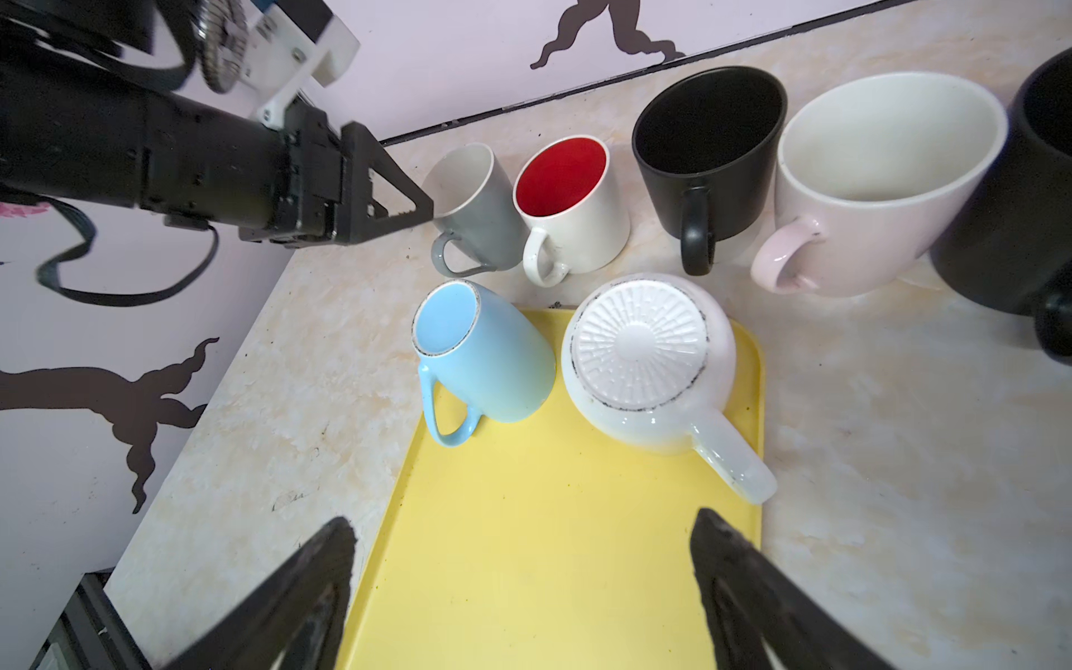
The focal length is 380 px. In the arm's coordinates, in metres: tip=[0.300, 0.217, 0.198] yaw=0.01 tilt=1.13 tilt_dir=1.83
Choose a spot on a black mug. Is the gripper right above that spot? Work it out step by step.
Black mug: pixel (709, 127)
Spot straight below the gripper: (653, 567)
Gap right in the picture ≈ 0.105 m
Gap up in the picture ≈ 0.249 m
Picture right, in the arm's axes = (cos(yaw), sin(yaw)) = (cos(0.01), sin(0.01)) = (1.000, 0.010)
Picture up, in the arm's axes = (-sin(yaw), cos(yaw)) = (-0.010, 1.000)
Move = gap right * picture right + gap up * picture up = 0.105 * (1.000, 0.010) + 0.249 * (-0.010, 1.000) = (0.103, 0.250) m
Target = tip + move = (0.300, 0.217) + (0.103, 0.250) = (0.403, 0.467) m
Distance to move = sqrt(0.103^2 + 0.250^2) = 0.270 m
Lined up (within 0.02 m)? 0.270 >= 0.02, so no
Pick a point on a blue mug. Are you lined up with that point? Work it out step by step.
Blue mug: pixel (486, 352)
Spot straight below the gripper: (653, 567)
Gap right in the picture ≈ -0.070 m
Gap up in the picture ≈ 0.113 m
Picture right, in the arm's axes = (cos(yaw), sin(yaw)) = (cos(0.01), sin(0.01)) = (1.000, 0.010)
Picture up, in the arm's axes = (-sin(yaw), cos(yaw)) = (-0.010, 1.000)
Move = gap right * picture right + gap up * picture up = -0.070 * (1.000, 0.010) + 0.113 * (-0.010, 1.000) = (-0.071, 0.112) m
Target = tip + move = (0.300, 0.217) + (-0.071, 0.112) = (0.229, 0.329) m
Distance to move = sqrt((-0.071)^2 + 0.112^2) = 0.133 m
Lined up (within 0.02 m)? 0.133 >= 0.02, so no
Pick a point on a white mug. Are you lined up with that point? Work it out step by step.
White mug: pixel (575, 210)
Spot straight below the gripper: (653, 567)
Gap right in the picture ≈ 0.001 m
Gap up in the picture ≈ 0.212 m
Picture right, in the arm's axes = (cos(yaw), sin(yaw)) = (cos(0.01), sin(0.01)) = (1.000, 0.010)
Picture up, in the arm's axes = (-sin(yaw), cos(yaw)) = (-0.010, 1.000)
Move = gap right * picture right + gap up * picture up = 0.001 * (1.000, 0.010) + 0.212 * (-0.010, 1.000) = (-0.001, 0.212) m
Target = tip + move = (0.300, 0.217) + (-0.001, 0.212) = (0.299, 0.429) m
Distance to move = sqrt((-0.001)^2 + 0.212^2) = 0.212 m
Lined up (within 0.02 m)? 0.212 >= 0.02, so no
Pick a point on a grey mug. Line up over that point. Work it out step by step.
Grey mug: pixel (478, 203)
Spot straight below the gripper: (653, 567)
Gap right in the picture ≈ -0.077 m
Gap up in the picture ≈ 0.243 m
Picture right, in the arm's axes = (cos(yaw), sin(yaw)) = (cos(0.01), sin(0.01)) = (1.000, 0.010)
Picture up, in the arm's axes = (-sin(yaw), cos(yaw)) = (-0.010, 1.000)
Move = gap right * picture right + gap up * picture up = -0.077 * (1.000, 0.010) + 0.243 * (-0.010, 1.000) = (-0.079, 0.242) m
Target = tip + move = (0.300, 0.217) + (-0.079, 0.242) = (0.221, 0.459) m
Distance to move = sqrt((-0.079)^2 + 0.242^2) = 0.255 m
Lined up already (within 0.02 m)? 0.255 >= 0.02, so no
